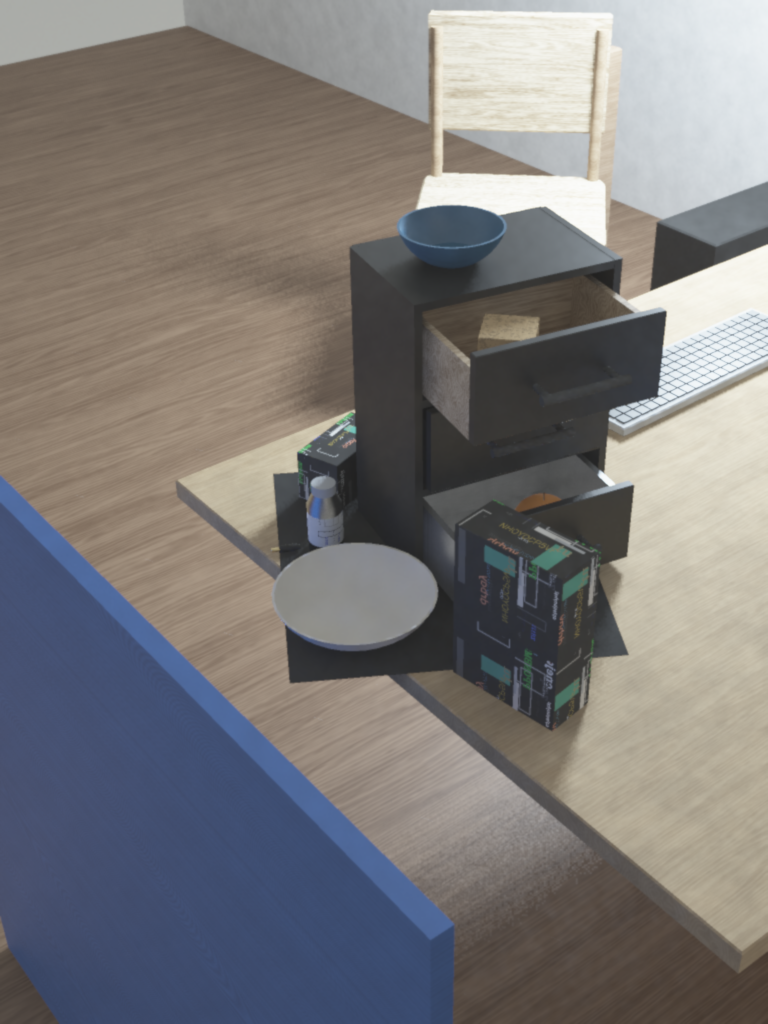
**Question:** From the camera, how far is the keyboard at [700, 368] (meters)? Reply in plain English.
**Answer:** Depth: 2.12 m.

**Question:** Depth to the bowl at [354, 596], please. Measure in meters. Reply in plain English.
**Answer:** The camera is 1.70 m from the bowl at [354, 596].

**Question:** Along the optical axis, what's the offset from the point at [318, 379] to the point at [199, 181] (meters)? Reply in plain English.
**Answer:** I'd say 1.12 m.

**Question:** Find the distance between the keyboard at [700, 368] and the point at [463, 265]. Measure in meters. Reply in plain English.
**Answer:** Close to 0.67 m.

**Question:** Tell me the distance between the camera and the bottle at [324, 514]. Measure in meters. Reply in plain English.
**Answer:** It's 1.74 m away.

